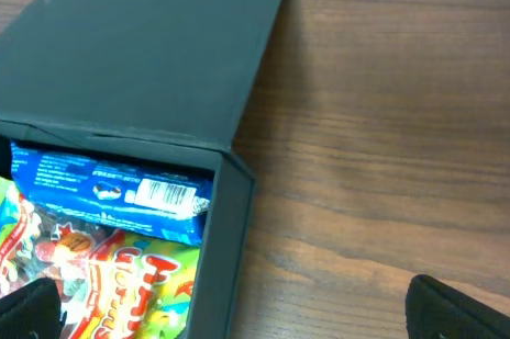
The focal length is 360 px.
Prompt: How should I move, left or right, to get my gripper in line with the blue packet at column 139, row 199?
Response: Left.

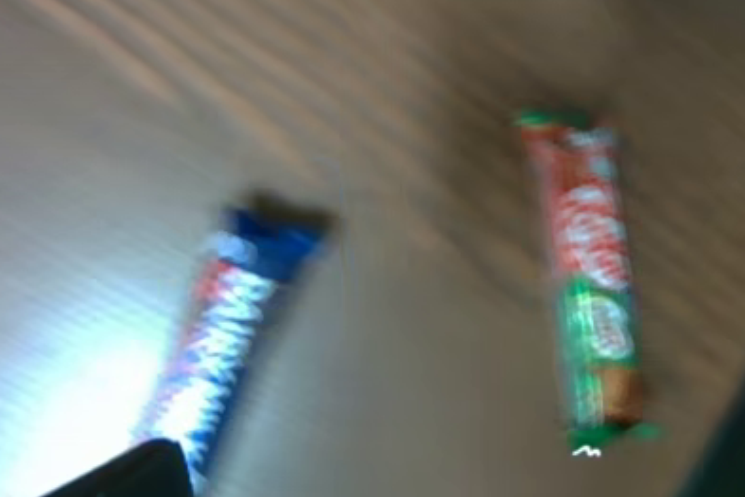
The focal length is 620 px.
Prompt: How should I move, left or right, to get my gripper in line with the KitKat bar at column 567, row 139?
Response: Right.

